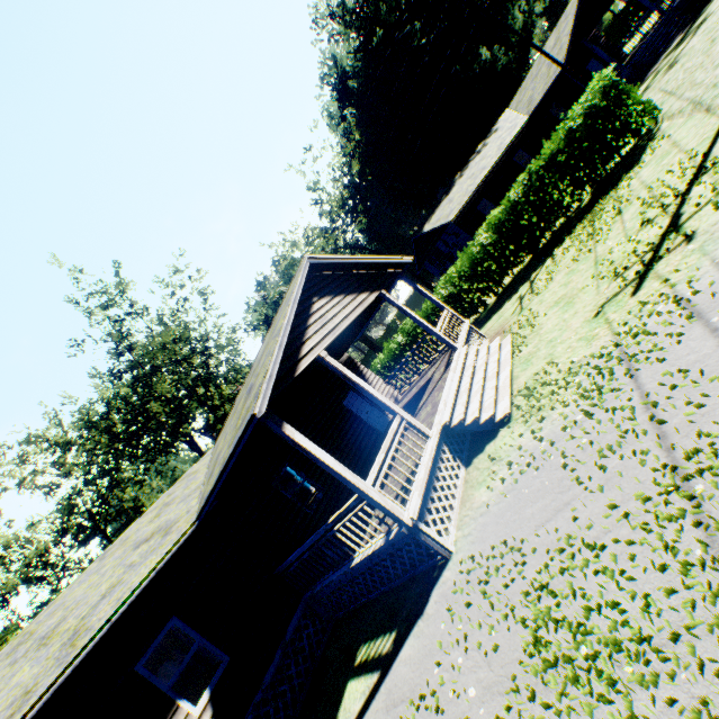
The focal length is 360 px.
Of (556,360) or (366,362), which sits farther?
(366,362)

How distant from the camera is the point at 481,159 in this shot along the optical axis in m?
30.1

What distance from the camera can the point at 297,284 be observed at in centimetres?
931

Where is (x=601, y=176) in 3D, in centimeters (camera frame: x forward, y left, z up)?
(1399, -939, 712)

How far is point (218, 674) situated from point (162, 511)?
18.0 feet

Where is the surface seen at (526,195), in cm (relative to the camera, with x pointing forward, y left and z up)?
(1525, -704, 695)

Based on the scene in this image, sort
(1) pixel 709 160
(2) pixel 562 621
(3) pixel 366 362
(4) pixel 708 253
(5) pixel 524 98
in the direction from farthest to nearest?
1. (3) pixel 366 362
2. (5) pixel 524 98
3. (1) pixel 709 160
4. (4) pixel 708 253
5. (2) pixel 562 621

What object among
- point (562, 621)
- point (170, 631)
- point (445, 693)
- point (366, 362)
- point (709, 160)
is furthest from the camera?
point (366, 362)

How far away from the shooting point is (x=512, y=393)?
9.06 m

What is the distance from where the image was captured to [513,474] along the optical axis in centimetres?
672

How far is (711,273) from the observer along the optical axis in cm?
552

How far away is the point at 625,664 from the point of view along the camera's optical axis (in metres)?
3.16

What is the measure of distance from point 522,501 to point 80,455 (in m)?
47.5

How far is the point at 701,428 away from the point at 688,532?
4.14 feet

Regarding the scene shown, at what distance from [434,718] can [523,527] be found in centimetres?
274

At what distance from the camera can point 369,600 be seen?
337 inches

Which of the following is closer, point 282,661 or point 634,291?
point 634,291

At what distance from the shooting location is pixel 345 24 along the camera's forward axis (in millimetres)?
37467

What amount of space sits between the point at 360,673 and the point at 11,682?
683cm

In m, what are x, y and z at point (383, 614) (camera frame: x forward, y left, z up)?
(7.58, -0.49, -5.39)

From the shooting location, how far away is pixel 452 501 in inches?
306

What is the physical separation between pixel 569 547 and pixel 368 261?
10.4m
